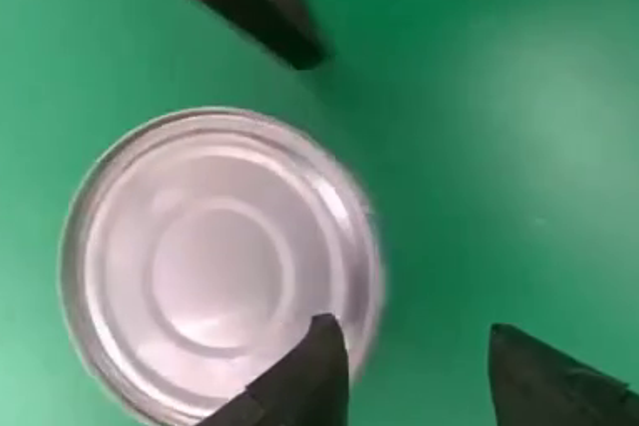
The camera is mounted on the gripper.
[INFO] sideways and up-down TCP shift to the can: left: 2 in / up: 0 in
